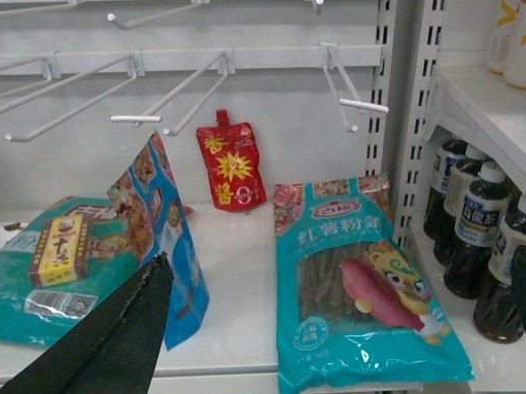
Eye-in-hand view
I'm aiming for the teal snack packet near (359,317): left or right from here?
Should be right.

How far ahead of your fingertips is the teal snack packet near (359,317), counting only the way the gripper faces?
Looks like 242 millimeters.

